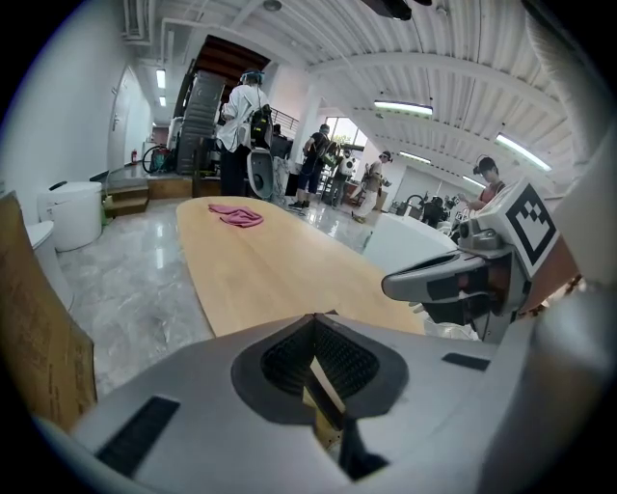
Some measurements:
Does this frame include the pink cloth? yes
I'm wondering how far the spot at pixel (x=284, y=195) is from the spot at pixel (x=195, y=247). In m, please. Close to 2.398 metres.
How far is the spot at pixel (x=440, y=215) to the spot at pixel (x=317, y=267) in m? About 3.460 metres apart.
